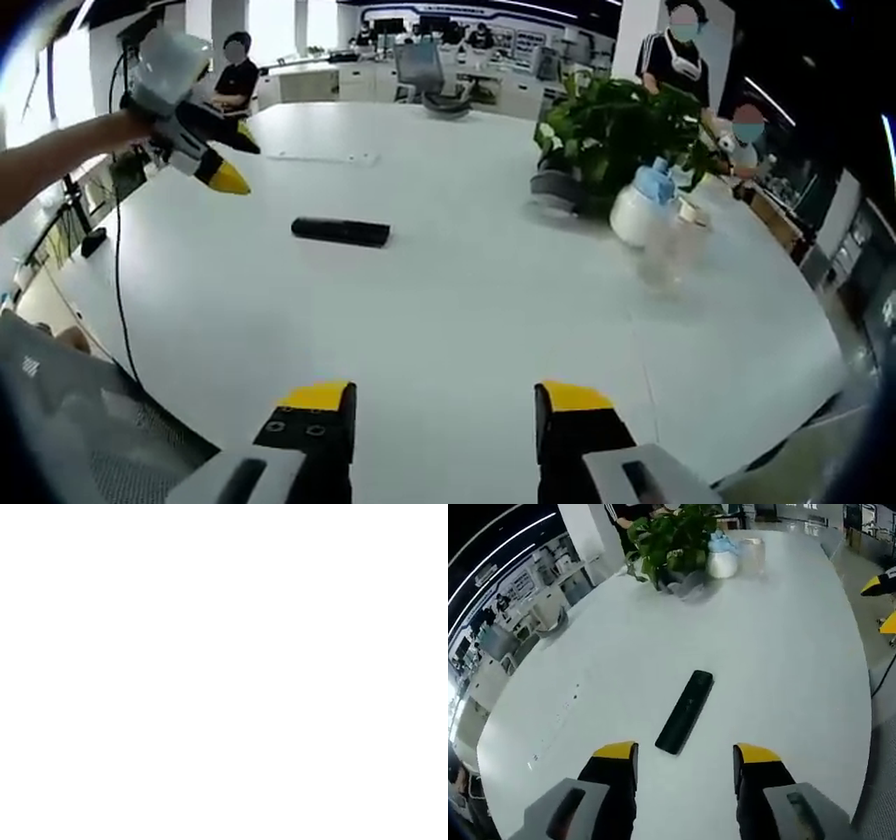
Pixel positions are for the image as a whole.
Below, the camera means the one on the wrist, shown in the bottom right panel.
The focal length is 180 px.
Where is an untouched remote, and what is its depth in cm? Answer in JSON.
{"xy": [685, 711], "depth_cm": 27.3}
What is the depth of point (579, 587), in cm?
250.4
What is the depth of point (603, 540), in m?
2.041
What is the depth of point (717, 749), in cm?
23.0
